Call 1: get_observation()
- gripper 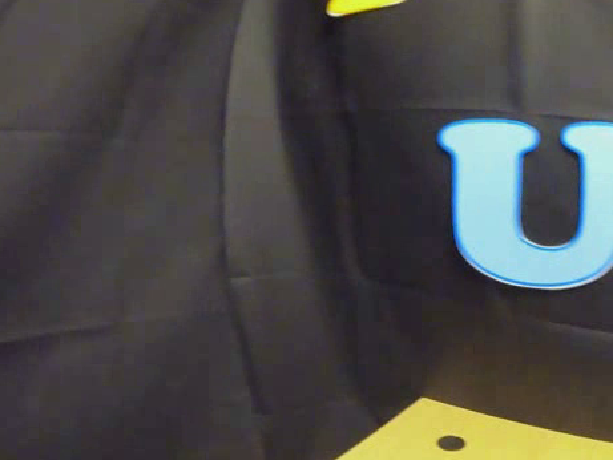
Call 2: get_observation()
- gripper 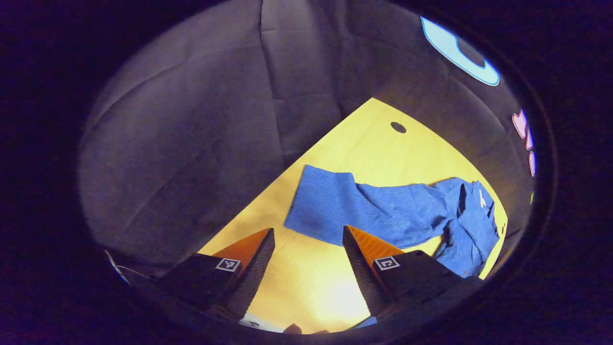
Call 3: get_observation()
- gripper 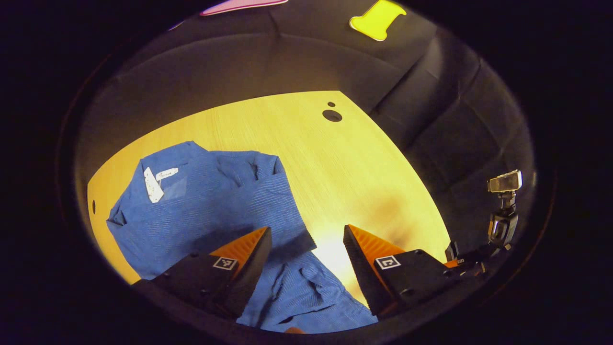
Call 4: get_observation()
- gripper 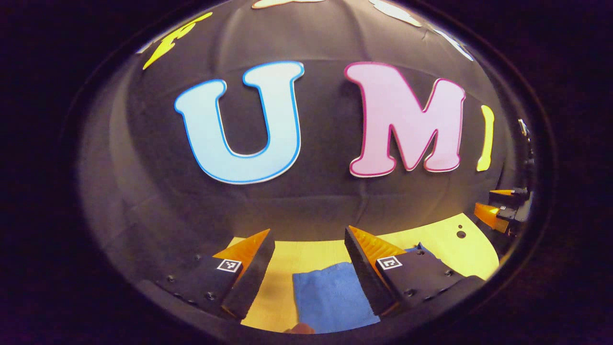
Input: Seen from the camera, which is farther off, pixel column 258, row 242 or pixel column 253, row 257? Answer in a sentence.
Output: Of the pair pixel column 258, row 242 and pixel column 253, row 257, the one farther out is pixel column 258, row 242.
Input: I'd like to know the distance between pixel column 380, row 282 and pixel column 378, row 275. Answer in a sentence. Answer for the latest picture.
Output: The real-world distance between pixel column 380, row 282 and pixel column 378, row 275 is approximately 0.8 centimetres.
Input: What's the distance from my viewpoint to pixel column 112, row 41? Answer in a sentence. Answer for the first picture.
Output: The scene depth at pixel column 112, row 41 is 72.5 centimetres.
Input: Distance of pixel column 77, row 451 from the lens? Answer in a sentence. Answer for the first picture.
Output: Along the camera's viewing axis, pixel column 77, row 451 is 60.6 centimetres out.
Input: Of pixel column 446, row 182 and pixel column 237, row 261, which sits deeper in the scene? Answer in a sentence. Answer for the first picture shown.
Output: From the camera's viewpoint, the farther of pixel column 446, row 182 and pixel column 237, row 261 is pixel column 237, row 261.
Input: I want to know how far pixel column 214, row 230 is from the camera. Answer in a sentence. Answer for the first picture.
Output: The scene depth at pixel column 214, row 230 is 87.0 centimetres.
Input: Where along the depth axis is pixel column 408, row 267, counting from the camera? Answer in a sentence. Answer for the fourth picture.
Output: The scene depth at pixel column 408, row 267 is 6.1 centimetres.
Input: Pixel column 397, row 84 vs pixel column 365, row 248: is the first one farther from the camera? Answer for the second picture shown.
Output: Yes.
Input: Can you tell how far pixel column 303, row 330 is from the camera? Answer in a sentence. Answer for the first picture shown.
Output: The distance from the camera to pixel column 303, row 330 comes out to 92.3 centimetres.
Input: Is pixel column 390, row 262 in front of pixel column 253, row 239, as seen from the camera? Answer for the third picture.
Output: Yes.
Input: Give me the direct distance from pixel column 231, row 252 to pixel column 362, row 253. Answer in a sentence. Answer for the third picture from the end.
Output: In the real scene, pixel column 231, row 252 and pixel column 362, row 253 are separated by 9.9 centimetres, point to point.
